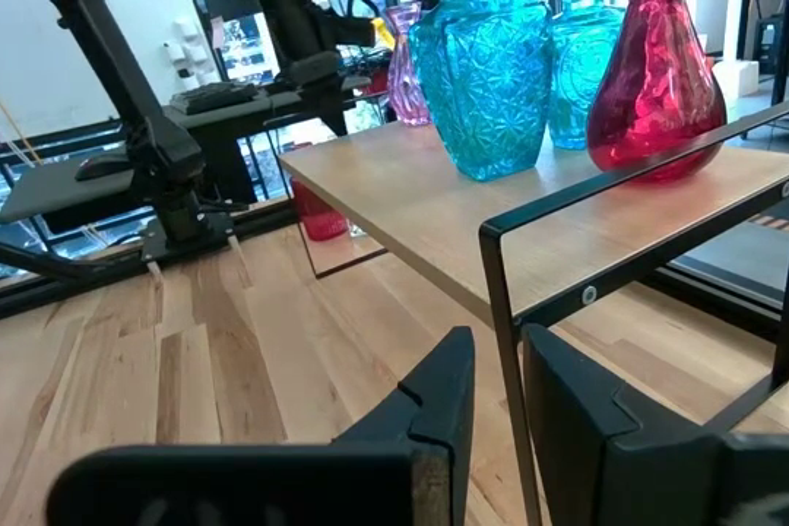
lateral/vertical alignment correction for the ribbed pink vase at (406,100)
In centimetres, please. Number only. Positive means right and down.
-5.9, -4.2
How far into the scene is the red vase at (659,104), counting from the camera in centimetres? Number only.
22.7
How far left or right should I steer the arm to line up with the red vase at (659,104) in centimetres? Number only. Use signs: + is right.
+8.8
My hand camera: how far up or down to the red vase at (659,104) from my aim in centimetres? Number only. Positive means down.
-4.7
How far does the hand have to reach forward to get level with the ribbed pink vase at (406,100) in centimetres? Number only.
40.7
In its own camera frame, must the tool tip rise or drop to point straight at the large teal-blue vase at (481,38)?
up
